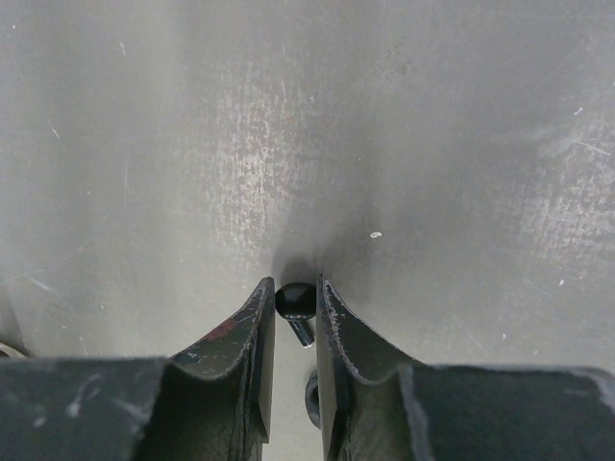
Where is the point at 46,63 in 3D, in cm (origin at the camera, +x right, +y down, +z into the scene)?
(-10.6, -6.9, 15.1)

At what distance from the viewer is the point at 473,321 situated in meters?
0.139

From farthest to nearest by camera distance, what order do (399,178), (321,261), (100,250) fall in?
(100,250)
(321,261)
(399,178)

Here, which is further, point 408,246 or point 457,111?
point 408,246

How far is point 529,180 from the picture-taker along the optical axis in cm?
11.6

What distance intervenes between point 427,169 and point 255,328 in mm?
75

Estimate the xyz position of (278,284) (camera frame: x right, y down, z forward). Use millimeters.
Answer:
(-12, 21, 158)

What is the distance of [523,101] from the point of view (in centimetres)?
10.9

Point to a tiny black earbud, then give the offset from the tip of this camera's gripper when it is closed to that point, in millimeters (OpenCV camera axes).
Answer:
(295, 301), offset (-1, 6, -1)

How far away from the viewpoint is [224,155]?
0.143 meters

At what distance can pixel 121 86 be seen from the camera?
5.71 inches

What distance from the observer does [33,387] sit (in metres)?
0.032

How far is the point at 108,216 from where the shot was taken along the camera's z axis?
171 mm

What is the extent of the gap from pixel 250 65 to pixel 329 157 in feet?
0.135

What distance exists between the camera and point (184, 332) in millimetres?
184

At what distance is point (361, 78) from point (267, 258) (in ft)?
0.253

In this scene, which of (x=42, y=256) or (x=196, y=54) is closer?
(x=196, y=54)

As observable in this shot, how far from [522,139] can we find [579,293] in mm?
56
